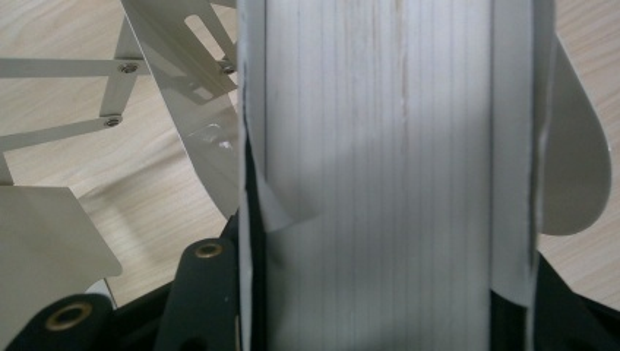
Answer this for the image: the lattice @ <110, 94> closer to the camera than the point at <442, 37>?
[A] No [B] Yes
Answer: [A] No
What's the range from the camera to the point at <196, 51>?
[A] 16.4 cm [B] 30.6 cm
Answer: [A] 16.4 cm
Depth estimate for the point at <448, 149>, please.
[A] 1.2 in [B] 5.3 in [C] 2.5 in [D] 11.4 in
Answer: [C] 2.5 in
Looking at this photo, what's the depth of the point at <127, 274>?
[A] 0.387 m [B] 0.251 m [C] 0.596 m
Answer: [B] 0.251 m
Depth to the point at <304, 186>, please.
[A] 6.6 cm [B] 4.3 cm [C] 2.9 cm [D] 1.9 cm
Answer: [A] 6.6 cm
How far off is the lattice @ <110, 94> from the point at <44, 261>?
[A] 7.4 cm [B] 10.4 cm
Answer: [B] 10.4 cm
